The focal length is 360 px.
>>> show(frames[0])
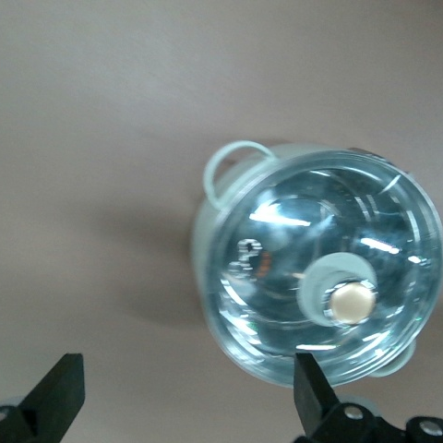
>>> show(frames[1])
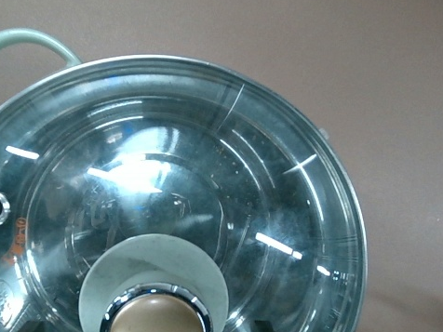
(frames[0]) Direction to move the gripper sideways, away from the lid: left.
